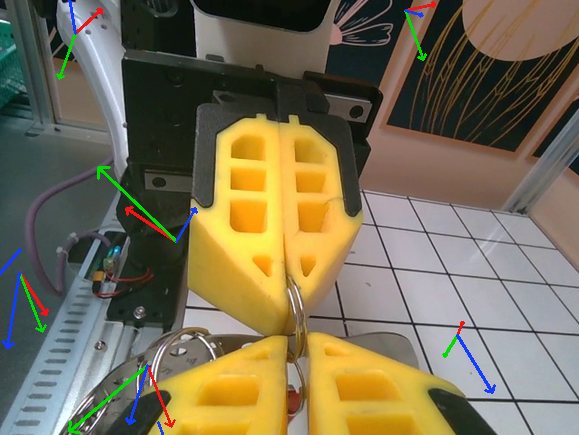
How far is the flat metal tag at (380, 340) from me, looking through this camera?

44.8cm.

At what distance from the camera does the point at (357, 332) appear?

45.0cm.

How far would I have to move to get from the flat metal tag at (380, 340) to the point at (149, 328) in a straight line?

27.7cm.

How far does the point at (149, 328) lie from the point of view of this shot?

39.0cm.

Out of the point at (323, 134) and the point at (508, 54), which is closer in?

The point at (323, 134).

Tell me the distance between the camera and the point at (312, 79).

14.5cm.

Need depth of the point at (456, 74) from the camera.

65.8cm.

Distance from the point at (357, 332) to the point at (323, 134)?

38.0cm.

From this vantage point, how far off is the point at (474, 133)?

73.8cm.

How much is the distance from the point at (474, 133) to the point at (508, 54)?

15.4cm.

